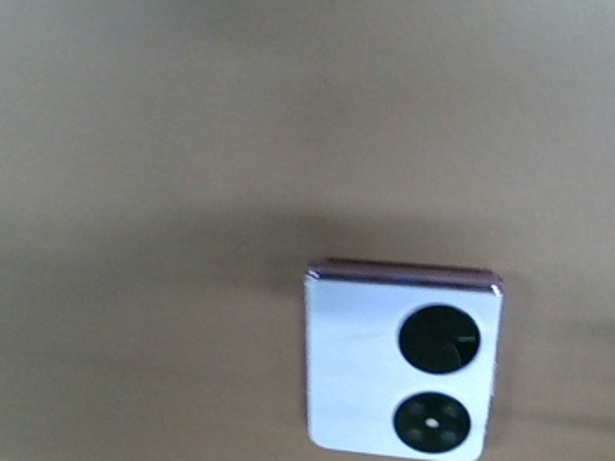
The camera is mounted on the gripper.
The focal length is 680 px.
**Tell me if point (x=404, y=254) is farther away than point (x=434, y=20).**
Yes

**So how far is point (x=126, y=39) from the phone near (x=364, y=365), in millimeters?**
Around 156 mm

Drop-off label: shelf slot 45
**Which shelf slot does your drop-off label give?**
The label gives shelf slot 45.

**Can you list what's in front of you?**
A compact folding phone on a plain brownish surface

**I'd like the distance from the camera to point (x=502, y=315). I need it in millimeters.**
Around 265 mm

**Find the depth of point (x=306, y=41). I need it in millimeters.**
Around 238 mm

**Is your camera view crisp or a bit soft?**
The view is a bit soft and grainy, without crisp detail.

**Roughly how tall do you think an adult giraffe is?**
About 5 metres

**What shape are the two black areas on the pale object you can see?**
Round, like circles

